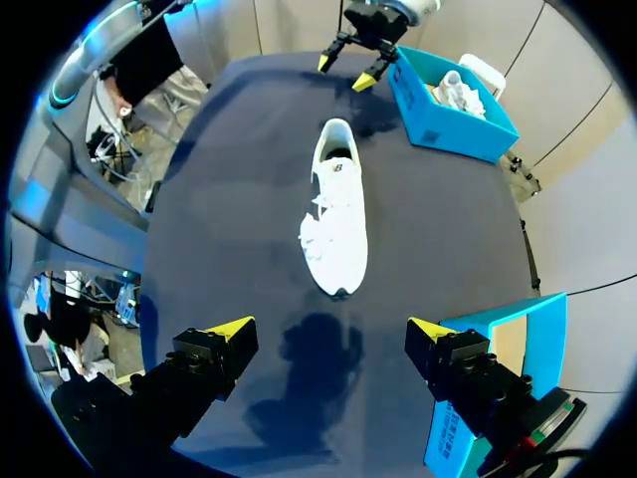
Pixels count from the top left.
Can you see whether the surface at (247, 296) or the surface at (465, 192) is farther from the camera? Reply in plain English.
Ranking the surface at (247, 296) and the surface at (465, 192) by depth, the farther comes out as the surface at (465, 192).
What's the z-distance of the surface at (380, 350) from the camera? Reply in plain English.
The z-distance from the camera to the surface at (380, 350) is 32.5 cm.
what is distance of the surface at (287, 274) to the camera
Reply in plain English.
The range from the camera to the surface at (287, 274) is 35.5 cm.
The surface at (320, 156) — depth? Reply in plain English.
The estimated depth of the surface at (320, 156) from the camera is 35.1 cm.
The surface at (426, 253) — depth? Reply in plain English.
The camera sees the surface at (426, 253) at a depth of 37.6 cm.
